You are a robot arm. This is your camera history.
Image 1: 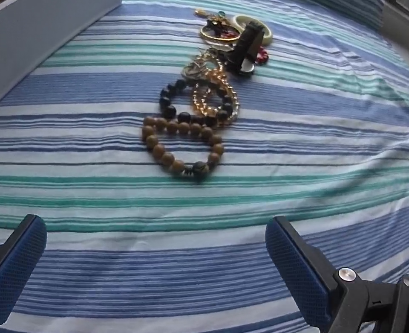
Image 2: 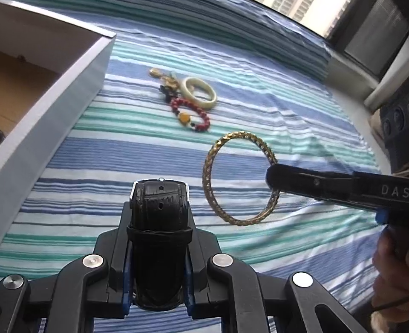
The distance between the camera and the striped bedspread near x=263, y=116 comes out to 57.7 centimetres.
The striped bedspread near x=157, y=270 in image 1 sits 18.2 centimetres from the camera.
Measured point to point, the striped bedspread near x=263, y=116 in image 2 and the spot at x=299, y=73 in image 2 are 45.8 centimetres apart.
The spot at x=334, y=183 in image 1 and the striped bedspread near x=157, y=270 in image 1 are 20.3 centimetres apart.
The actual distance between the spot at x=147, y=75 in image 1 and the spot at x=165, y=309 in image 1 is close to 24.8 centimetres.
